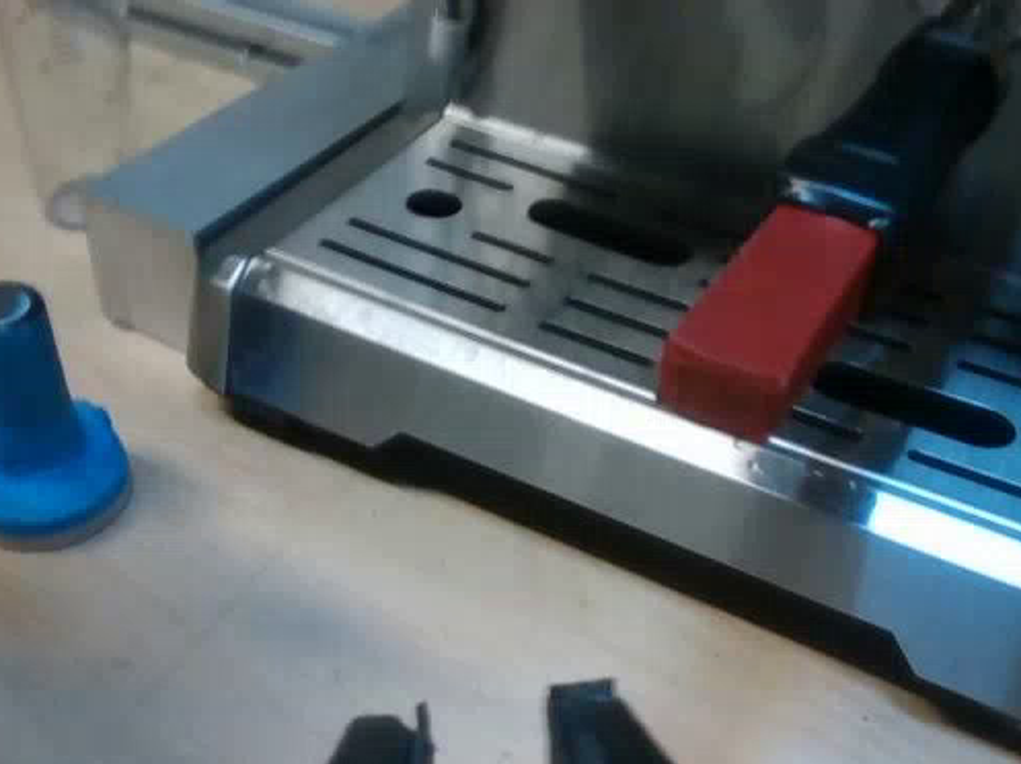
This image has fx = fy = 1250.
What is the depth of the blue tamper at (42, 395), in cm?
36.9
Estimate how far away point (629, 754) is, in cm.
9.7
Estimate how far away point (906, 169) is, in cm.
22.8
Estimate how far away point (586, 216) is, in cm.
41.7
